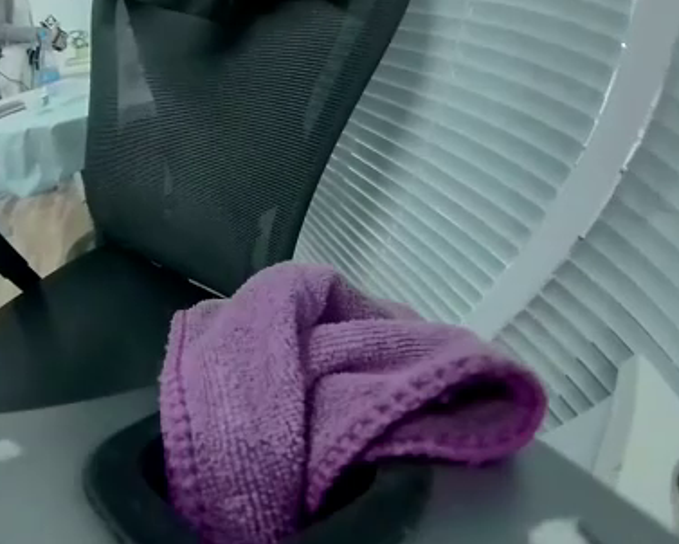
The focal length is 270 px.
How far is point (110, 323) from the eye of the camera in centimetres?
35.9

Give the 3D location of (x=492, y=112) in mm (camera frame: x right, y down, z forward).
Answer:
(163, -152, 242)

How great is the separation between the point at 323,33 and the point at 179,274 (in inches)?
17.97

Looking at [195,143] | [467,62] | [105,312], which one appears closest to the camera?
[467,62]

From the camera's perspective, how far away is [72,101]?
1.381ft

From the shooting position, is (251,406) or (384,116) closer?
(251,406)

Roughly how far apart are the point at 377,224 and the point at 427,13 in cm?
28.5

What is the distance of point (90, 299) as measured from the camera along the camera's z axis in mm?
369

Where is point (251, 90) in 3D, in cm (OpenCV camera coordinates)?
(-9.4, -21.0, 26.1)

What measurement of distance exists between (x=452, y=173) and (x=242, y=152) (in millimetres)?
251

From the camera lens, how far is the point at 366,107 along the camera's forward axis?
13.76 inches

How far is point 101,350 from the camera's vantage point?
0.324 meters

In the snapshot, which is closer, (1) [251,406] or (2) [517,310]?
(1) [251,406]

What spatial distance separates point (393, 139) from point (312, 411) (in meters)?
0.354

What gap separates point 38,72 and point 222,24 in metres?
0.913

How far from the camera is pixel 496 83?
0.742 ft

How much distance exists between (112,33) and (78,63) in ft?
4.157

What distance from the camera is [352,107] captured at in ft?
0.834

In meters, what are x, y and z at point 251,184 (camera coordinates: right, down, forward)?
(-0.106, -0.107, 0.308)

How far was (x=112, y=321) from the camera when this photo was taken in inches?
14.25

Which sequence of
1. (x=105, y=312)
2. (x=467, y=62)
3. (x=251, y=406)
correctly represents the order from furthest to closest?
(x=105, y=312)
(x=467, y=62)
(x=251, y=406)

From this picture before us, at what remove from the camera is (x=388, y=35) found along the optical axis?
21.6 centimetres

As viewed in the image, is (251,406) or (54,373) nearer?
(251,406)
